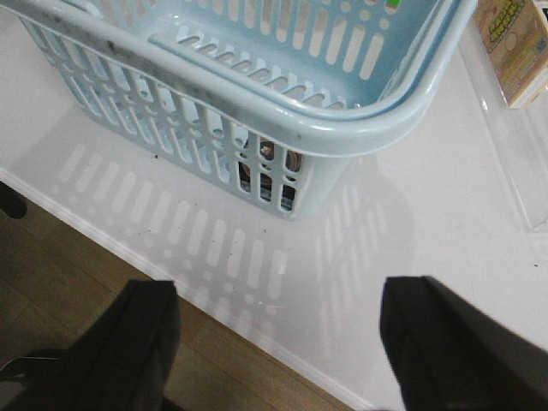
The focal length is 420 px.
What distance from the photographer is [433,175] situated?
1.360 ft

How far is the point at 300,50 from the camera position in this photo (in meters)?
0.44

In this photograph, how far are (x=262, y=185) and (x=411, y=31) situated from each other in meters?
0.18

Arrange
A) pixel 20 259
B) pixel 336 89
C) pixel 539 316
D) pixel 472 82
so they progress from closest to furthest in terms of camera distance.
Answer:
1. pixel 539 316
2. pixel 336 89
3. pixel 472 82
4. pixel 20 259

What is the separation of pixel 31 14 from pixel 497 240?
398mm

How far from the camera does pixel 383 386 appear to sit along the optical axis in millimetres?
326

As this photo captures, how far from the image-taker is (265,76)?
1.467ft

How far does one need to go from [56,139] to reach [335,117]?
1.011 feet

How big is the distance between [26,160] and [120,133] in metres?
0.09

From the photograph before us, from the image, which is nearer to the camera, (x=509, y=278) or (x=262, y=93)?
(x=262, y=93)

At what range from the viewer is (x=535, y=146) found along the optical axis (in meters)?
0.44

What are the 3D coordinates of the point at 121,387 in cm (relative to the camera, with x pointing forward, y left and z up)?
(7.3, 2.6, -3.3)

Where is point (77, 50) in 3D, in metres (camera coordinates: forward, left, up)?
(0.290, 0.132, 0.099)

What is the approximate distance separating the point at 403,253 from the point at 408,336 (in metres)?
0.30

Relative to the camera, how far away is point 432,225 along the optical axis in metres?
0.39

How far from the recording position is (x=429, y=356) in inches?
3.24

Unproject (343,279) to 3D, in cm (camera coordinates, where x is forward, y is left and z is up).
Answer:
(36.2, -6.2, -7.2)

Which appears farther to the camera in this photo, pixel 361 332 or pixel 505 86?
pixel 505 86

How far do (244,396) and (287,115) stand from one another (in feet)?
3.07

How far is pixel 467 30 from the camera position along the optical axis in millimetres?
507

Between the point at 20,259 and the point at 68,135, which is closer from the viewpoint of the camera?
the point at 68,135

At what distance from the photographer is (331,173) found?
289 millimetres

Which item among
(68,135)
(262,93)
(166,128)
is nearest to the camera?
(262,93)
